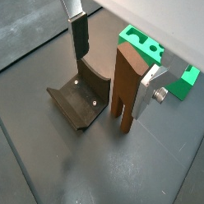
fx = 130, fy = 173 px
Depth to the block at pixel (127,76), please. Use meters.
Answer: Its depth is about 0.216m.
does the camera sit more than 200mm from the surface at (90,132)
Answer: yep
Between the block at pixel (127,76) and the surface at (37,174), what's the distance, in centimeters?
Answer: Just about 23.4cm.
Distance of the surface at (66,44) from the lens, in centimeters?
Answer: Around 44.9cm.
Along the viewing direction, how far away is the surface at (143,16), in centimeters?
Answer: About 7.5cm.
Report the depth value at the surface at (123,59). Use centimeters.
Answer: I'd estimate 21.1cm.
